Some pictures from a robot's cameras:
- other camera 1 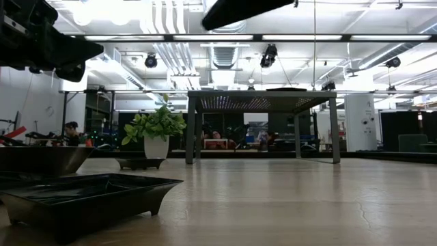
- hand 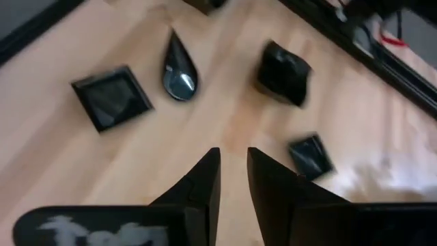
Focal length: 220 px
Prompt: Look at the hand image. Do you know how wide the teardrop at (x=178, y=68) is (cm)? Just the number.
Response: 3.5

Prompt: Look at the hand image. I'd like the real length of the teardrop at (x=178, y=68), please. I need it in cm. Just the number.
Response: 7.8

